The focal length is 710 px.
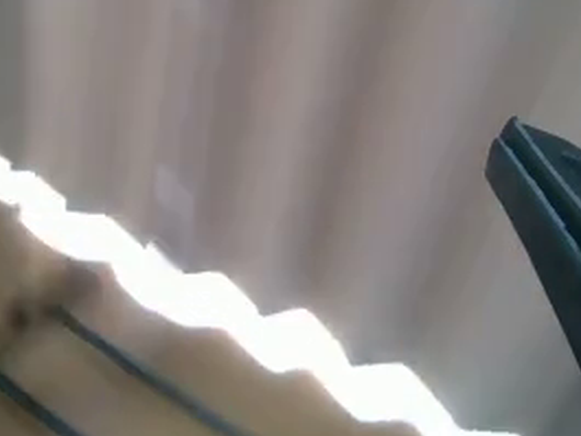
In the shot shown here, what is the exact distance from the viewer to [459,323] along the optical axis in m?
1.07

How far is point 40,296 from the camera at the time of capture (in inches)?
46.35

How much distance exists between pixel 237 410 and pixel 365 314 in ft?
0.81

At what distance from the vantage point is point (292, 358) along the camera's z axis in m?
1.19

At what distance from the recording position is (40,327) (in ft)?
3.70

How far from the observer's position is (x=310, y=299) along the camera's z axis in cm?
115.4

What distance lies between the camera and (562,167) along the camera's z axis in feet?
0.71

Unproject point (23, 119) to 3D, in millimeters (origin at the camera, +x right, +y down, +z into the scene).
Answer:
(-473, -174, 1210)

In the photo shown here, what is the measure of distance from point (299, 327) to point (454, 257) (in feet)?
0.99

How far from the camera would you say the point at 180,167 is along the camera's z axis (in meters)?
1.12

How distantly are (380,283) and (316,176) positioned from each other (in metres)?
0.20

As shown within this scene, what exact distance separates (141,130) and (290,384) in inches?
18.33

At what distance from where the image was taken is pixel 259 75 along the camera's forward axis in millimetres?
971

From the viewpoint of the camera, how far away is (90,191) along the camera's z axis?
1.23 meters

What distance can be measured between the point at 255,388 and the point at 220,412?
0.07m

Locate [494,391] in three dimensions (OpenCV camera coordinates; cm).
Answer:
(29.6, 25.5, 111.9)

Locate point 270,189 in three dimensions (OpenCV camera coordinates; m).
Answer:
(-0.032, -0.043, 1.082)

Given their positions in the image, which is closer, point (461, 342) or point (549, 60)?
point (549, 60)

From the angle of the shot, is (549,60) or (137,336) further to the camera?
(137,336)

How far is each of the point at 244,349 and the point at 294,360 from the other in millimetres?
83
